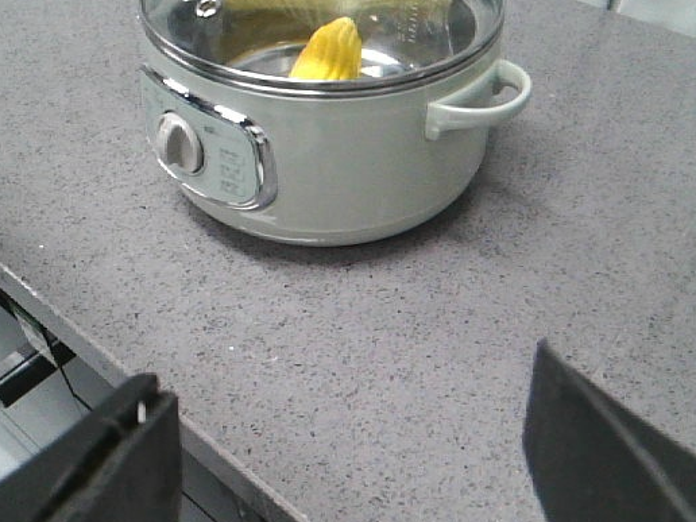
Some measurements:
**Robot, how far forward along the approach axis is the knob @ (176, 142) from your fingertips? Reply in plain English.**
Along the gripper's pointing direction, the knob @ (176, 142) lies ahead of the fingertips by 29.7 cm.

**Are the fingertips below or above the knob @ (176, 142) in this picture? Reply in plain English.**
The fingertips appear below the knob @ (176, 142) in the picture.

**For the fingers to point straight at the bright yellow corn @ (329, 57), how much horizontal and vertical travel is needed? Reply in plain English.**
To line the gripper up with the bright yellow corn @ (329, 57), it should move 1.1 cm to the left and 2.1 cm up.

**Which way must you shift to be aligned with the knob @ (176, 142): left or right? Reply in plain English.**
Measured against the claw, the knob @ (176, 142) lies left.

